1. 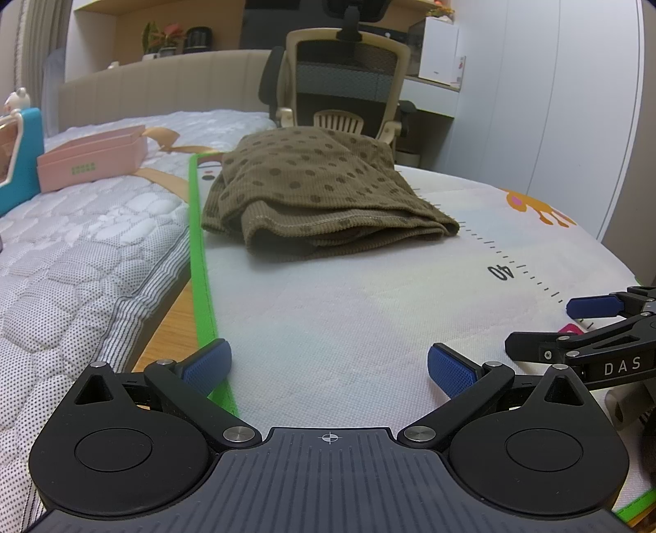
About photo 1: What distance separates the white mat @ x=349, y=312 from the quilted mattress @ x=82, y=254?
24.3 centimetres
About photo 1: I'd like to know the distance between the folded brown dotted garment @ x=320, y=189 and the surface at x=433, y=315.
14.4 centimetres
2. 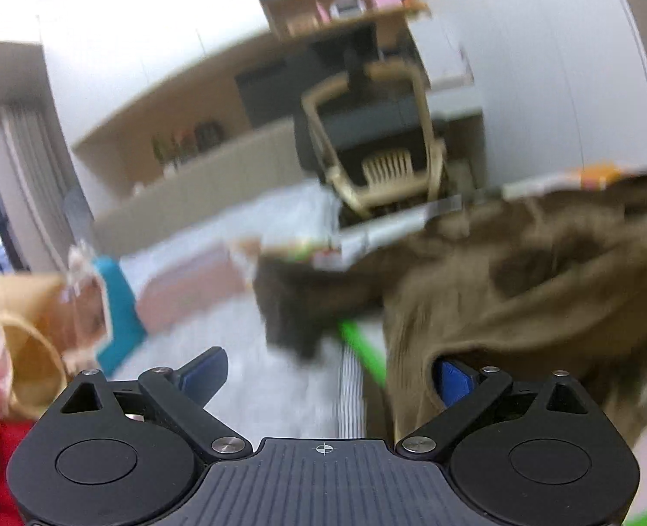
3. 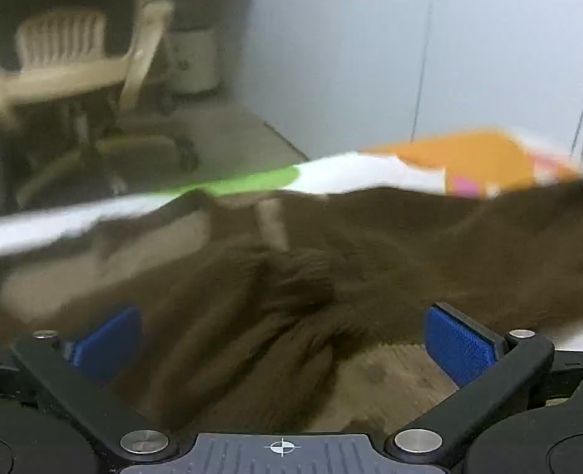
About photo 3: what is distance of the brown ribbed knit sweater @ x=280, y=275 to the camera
21.6 centimetres
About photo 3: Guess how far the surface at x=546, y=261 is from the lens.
26.4 centimetres
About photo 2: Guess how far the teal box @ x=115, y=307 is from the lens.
46.1 centimetres
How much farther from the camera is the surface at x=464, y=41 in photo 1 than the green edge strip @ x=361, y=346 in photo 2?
88.3 centimetres
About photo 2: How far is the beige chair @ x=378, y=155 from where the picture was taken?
119.4 centimetres
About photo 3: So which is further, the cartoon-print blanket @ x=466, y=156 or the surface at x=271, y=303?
the cartoon-print blanket @ x=466, y=156
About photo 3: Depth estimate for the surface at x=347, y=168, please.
34.8 centimetres
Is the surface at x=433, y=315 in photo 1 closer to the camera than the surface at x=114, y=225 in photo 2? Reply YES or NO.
YES
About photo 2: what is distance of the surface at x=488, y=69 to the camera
116.2 centimetres
